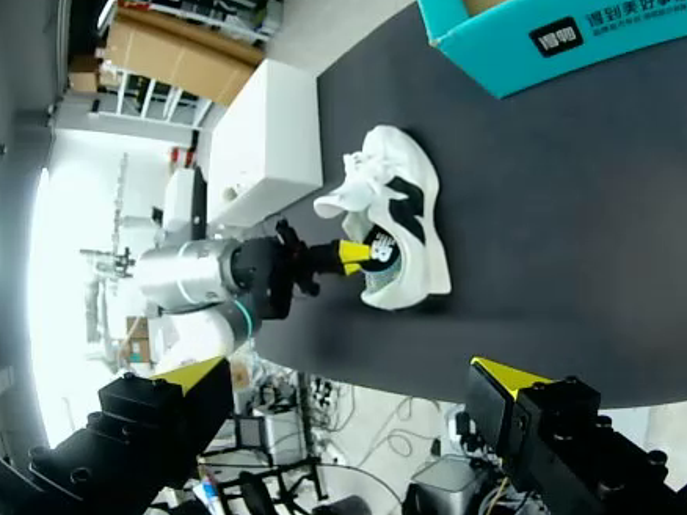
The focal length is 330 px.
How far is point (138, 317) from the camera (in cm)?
350.5
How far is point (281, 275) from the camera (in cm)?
42.4
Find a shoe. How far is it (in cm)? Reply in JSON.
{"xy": [386, 197], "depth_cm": 43.0}
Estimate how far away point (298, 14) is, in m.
2.587
